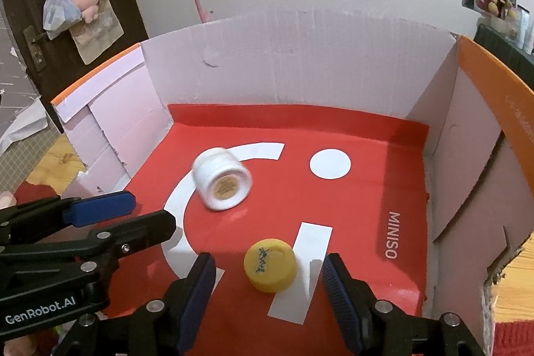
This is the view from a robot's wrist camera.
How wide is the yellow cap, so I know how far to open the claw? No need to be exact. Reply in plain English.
The yellow cap is approximately 1 inch in width.
